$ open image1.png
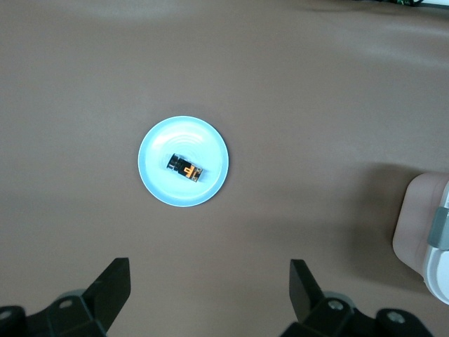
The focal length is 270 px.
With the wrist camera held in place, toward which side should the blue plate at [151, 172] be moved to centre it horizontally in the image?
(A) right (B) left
(A)
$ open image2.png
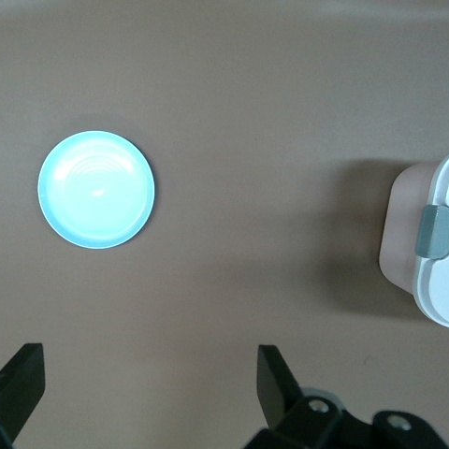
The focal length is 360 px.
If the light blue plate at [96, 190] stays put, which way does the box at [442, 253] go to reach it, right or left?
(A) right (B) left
(B)
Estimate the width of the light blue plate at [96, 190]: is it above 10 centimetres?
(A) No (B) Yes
(B)
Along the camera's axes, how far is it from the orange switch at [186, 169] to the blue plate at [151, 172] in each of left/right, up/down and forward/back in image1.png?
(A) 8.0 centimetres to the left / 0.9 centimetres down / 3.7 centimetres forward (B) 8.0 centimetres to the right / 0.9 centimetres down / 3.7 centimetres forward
(A)
